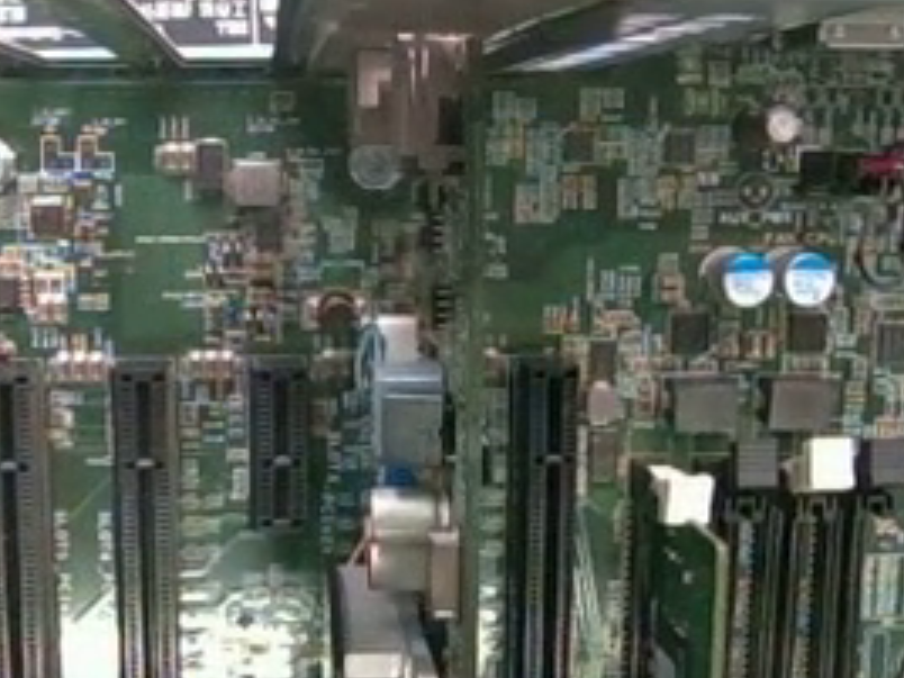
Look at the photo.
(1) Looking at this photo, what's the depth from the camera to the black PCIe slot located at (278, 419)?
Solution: About 8.0 in
